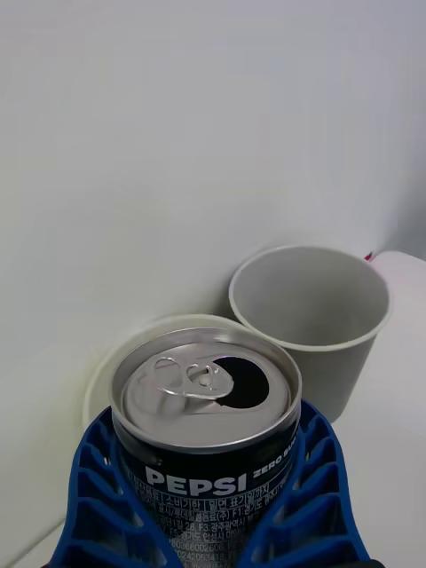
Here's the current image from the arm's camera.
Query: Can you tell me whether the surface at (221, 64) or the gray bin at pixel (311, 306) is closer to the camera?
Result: The surface at (221, 64).
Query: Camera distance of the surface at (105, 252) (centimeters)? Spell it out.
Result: Thirty-five centimetres.
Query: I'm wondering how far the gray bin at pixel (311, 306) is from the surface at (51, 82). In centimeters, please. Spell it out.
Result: Forty-seven centimetres.
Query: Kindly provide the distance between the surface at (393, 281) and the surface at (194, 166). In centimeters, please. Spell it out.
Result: Fifty-nine centimetres.
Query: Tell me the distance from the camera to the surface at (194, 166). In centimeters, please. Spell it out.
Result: Thirty-eight centimetres.
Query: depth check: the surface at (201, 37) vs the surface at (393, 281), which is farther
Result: The surface at (393, 281).
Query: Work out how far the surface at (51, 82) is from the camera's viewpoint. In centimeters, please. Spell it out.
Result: Twenty-six centimetres.
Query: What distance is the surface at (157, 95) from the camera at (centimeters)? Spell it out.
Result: Thirty-two centimetres.
